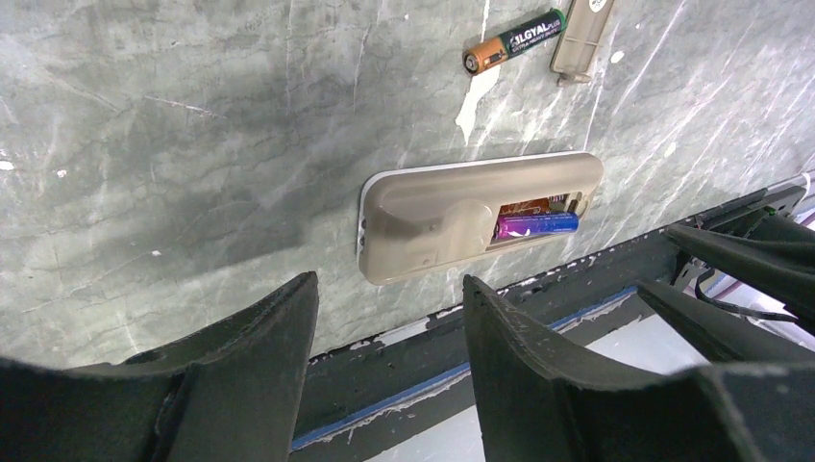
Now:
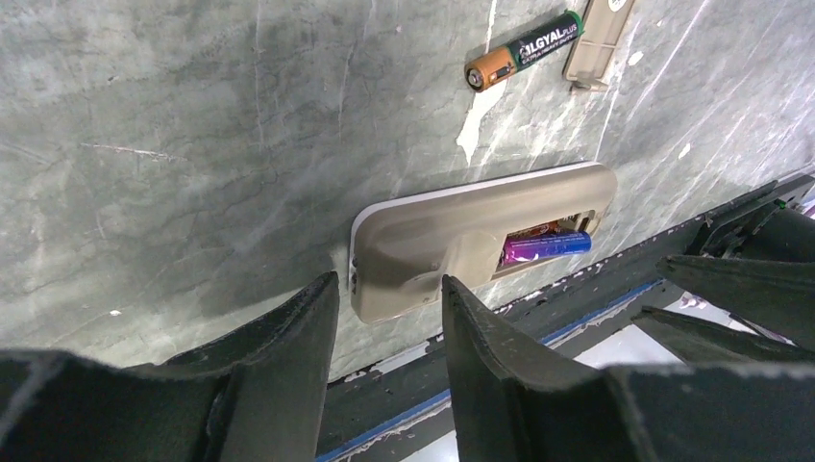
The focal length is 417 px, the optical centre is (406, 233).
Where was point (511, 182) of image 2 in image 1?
[505, 162]
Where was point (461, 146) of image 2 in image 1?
[460, 126]
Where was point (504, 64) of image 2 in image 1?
[496, 51]
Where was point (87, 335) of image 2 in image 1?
[132, 271]
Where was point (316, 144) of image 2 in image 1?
[334, 113]
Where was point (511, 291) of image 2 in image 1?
[507, 274]
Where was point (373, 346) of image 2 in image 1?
[377, 316]
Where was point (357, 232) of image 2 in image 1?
[366, 196]
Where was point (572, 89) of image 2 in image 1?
[559, 80]
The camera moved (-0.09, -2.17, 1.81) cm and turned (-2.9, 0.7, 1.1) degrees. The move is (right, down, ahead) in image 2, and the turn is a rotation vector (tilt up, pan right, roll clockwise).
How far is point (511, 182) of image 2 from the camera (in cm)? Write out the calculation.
Same point in image 1: (505, 162)
Lens distortion: small
Corrected for the turn = (505, 162) rotated by (2.9, -0.7, -1.1) degrees = (499, 138)
Shift in y = 138 - 182 = -44 px
Pixels from centre = 138 - 233 = -95 px
Depth = (focal length * move down - pixels from centre * move ahead) / shift = (417 * (-2.17) - (-95) * 1.81) / (-44) = (-904.89 - (-171.95)) / (-44) = -732.94 / (-44) = 16.7 cm
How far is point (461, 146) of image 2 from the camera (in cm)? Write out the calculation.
Same point in image 1: (460, 126)
Lens distortion: small
Corrected for the turn = (460, 126) rotated by (2.9, -0.7, -1.1) degrees = (453, 102)
Shift in y = 102 - 146 = -44 px
Pixels from centre = 102 - 233 = -131 px
Depth = (focal length * move down - pixels from centre * move ahead) / shift = (417 * (-2.17) - (-131) * 1.81) / (-44) = (-904.89 - (-237.11)) / (-44) = -667.78 / (-44) = 15.2 cm
